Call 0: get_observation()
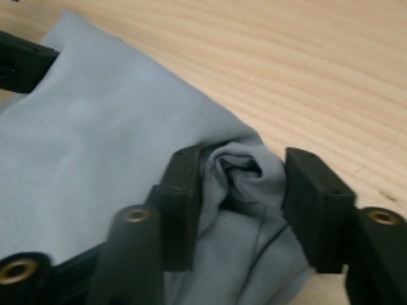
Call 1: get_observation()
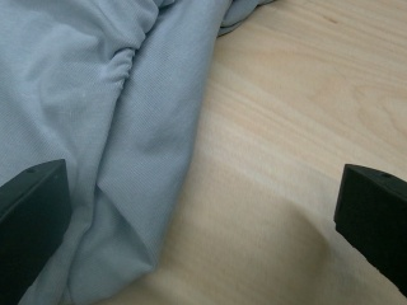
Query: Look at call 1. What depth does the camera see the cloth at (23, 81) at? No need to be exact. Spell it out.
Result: Four inches
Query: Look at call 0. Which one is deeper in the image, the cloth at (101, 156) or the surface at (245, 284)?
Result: The cloth at (101, 156)
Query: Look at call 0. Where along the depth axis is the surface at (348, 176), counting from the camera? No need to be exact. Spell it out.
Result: Five inches
